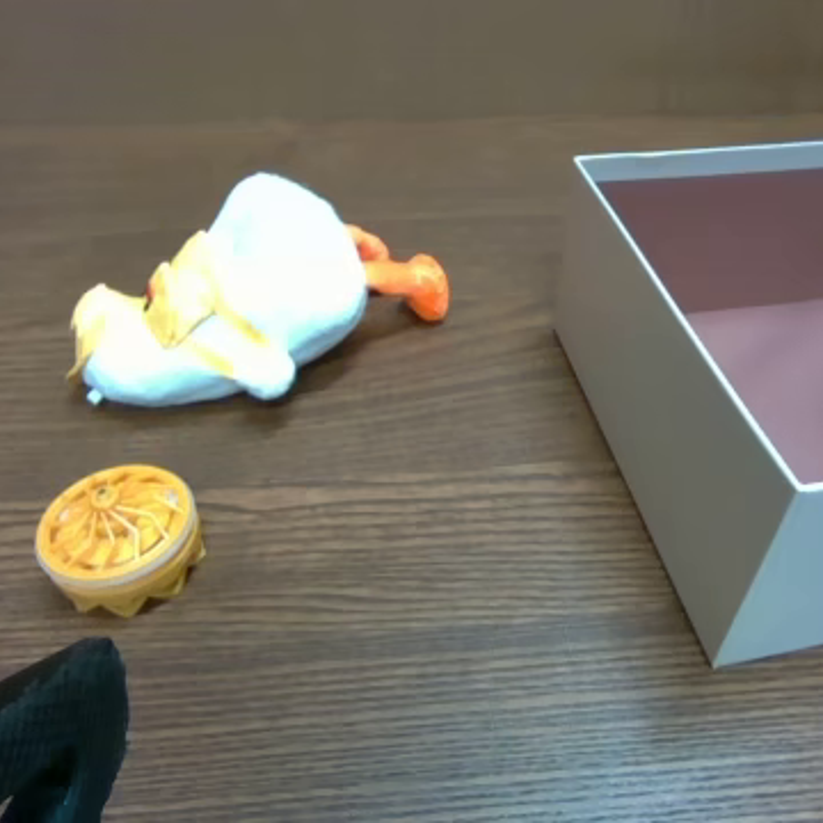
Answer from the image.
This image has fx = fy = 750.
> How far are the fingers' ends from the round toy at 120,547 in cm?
19 cm
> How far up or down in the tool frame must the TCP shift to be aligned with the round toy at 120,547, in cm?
7 cm down
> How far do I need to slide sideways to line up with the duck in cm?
10 cm to the left
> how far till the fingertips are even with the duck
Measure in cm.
22 cm
